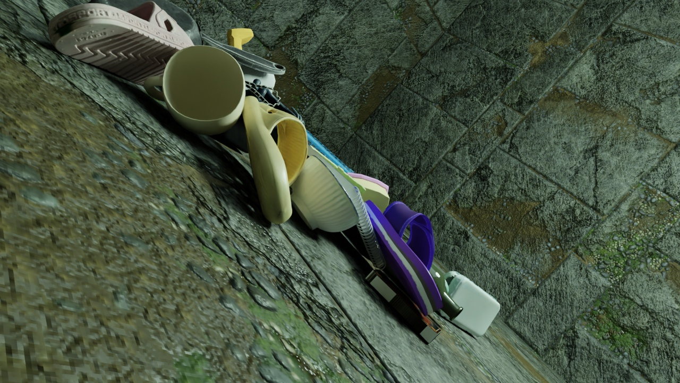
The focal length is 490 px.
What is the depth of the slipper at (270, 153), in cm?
62.8
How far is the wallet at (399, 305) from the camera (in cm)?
69.7
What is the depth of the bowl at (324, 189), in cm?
69.2
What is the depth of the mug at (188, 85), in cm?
61.3
